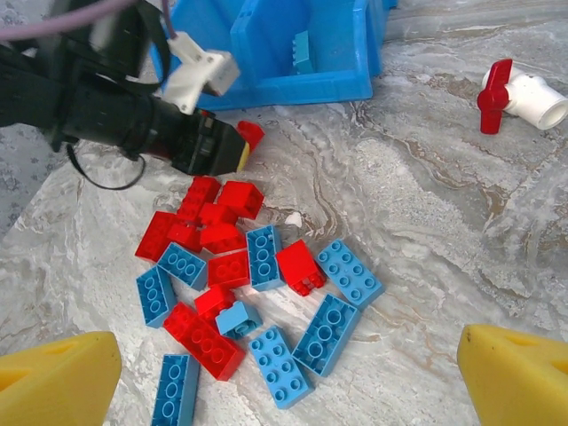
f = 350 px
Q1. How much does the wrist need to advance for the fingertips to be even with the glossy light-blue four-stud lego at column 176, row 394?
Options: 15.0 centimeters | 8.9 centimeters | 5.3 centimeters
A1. 15.0 centimeters

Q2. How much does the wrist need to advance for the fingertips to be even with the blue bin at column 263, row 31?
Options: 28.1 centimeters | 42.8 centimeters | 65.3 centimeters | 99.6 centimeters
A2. 42.8 centimeters

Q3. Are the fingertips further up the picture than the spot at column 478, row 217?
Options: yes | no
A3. no

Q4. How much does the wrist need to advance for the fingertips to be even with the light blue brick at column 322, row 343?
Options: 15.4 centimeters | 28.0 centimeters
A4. 15.4 centimeters

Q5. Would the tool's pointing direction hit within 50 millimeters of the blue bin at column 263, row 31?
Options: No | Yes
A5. No

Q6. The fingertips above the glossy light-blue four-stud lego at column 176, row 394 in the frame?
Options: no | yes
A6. yes

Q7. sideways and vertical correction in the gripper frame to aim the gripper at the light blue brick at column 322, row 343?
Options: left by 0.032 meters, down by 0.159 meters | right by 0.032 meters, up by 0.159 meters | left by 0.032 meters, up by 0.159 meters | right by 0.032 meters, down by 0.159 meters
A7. right by 0.032 meters, down by 0.159 meters

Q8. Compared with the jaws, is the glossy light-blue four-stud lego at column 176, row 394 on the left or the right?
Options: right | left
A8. left

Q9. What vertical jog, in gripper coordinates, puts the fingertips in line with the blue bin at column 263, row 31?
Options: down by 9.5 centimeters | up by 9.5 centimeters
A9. up by 9.5 centimeters

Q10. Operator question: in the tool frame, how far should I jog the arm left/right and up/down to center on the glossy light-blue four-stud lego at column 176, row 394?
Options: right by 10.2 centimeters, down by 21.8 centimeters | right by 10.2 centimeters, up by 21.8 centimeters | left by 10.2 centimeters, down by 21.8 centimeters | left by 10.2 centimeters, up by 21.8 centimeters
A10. left by 10.2 centimeters, down by 21.8 centimeters

